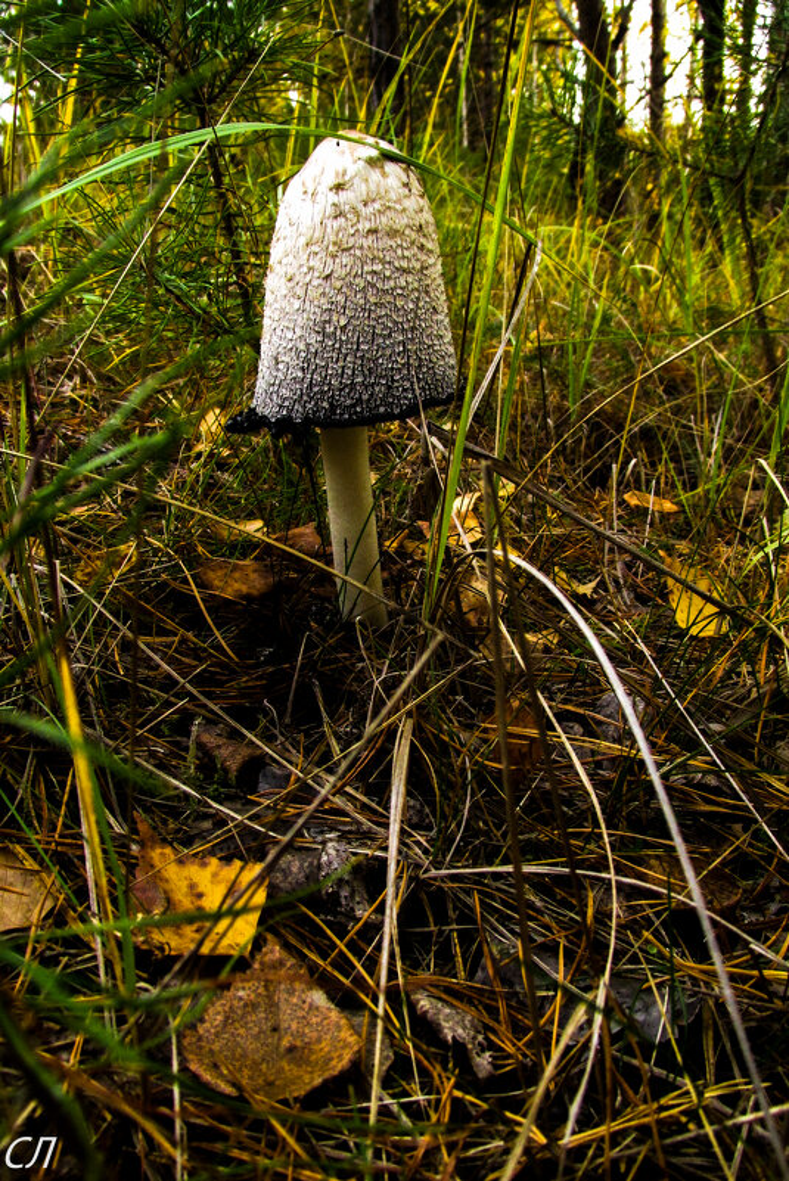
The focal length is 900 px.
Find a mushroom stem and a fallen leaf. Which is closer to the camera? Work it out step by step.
Mushroom stem: at (353, 521), depth ≈ 33.7 cm
Fallen leaf: at (270, 1032), depth ≈ 19.6 cm
Compare the depths: 19.6 < 33.7
Answer: fallen leaf
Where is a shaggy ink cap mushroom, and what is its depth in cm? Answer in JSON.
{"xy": [353, 331], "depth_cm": 27.2}
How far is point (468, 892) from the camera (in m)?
0.24
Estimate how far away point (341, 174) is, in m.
0.27
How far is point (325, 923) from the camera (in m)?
0.23
